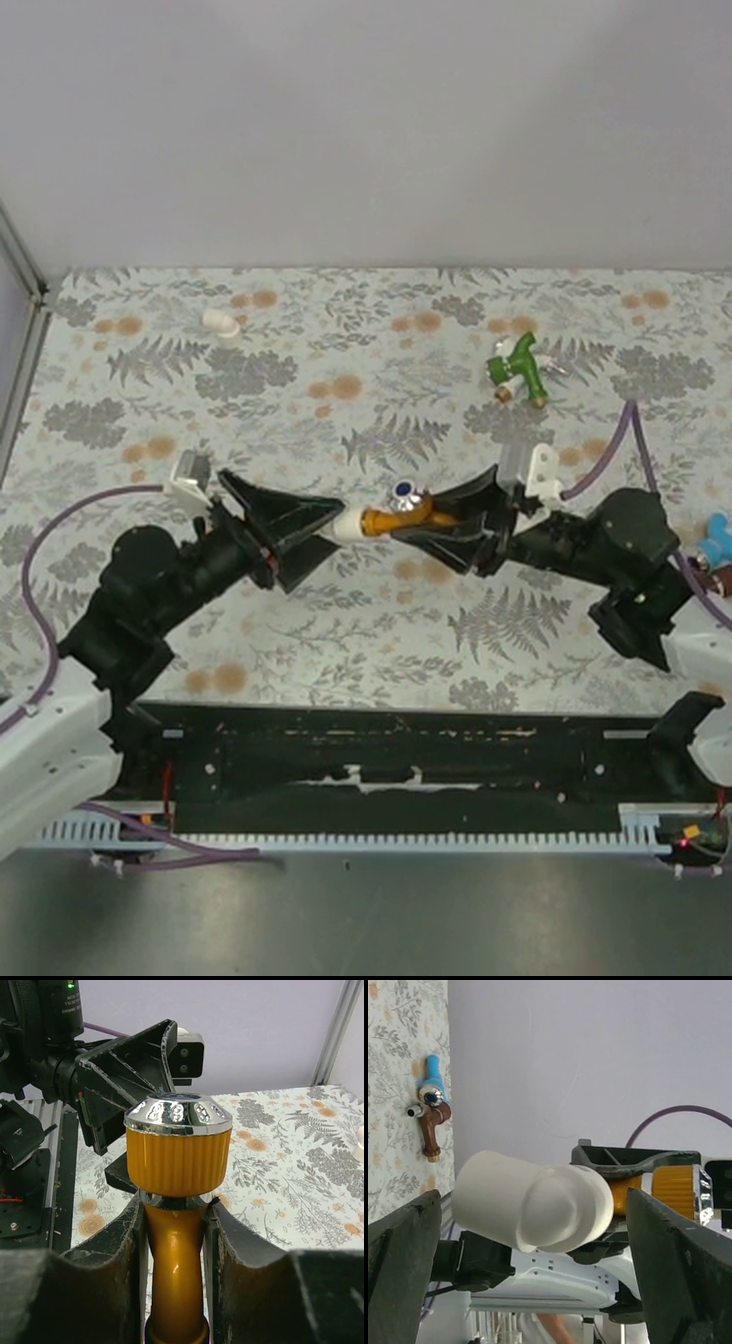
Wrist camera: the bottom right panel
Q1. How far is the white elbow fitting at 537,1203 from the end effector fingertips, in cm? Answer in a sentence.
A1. The distance separating the white elbow fitting at 537,1203 from the fingertips is 1.8 cm.

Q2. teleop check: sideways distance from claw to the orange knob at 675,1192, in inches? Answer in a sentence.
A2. The lateral shift required before the jaws line up with the orange knob at 675,1192 is 3.1 in to the right.

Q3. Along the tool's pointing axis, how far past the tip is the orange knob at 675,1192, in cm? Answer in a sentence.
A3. Along the tool axis, the orange knob at 675,1192 sits beyond the tool tip by 3.0 cm.

